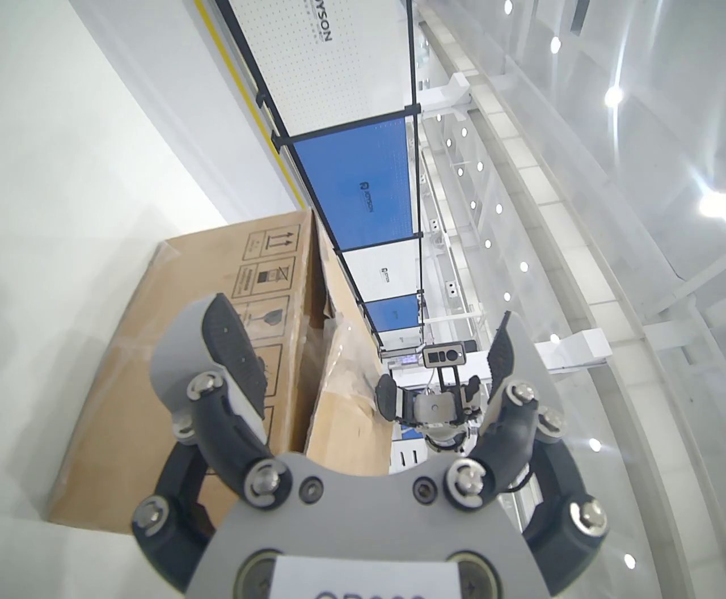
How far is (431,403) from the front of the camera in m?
0.367

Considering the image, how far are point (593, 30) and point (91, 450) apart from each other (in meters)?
6.444

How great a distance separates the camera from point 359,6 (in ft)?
4.681

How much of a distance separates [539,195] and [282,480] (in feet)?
22.847

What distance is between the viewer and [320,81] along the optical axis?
174.8cm

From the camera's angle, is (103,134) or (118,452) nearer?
(118,452)

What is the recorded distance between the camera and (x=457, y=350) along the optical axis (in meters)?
0.419

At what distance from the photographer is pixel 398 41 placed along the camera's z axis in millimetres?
1587

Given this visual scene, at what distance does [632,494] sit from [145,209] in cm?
714.7

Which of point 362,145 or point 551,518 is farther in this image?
point 362,145

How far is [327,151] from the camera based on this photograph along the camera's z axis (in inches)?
85.82

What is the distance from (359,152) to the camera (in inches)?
86.95

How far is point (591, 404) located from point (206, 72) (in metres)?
7.017

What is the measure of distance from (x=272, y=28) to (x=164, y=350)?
7.171ft

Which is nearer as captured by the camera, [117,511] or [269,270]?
[117,511]

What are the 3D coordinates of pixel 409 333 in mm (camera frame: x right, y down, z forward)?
(801, 628, 5134)

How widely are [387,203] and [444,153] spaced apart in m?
6.903

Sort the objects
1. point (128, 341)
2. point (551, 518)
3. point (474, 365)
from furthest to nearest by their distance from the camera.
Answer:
point (474, 365) → point (128, 341) → point (551, 518)

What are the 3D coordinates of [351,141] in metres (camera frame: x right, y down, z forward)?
(-0.121, -1.261, 2.124)

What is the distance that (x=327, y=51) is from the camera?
1606 millimetres

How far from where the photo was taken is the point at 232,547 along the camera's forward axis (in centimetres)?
5.1

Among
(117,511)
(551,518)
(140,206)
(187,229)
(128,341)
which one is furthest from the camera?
(187,229)

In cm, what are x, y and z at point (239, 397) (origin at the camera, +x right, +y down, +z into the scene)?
(-4.0, 3.1, 8.3)
